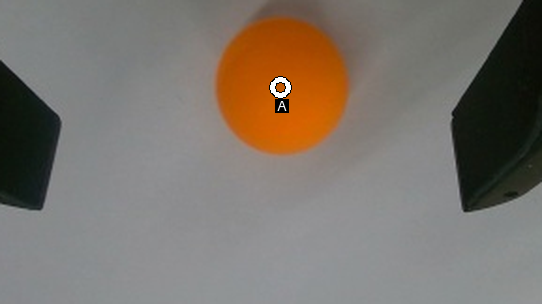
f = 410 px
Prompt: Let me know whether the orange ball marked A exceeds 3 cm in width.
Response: yes

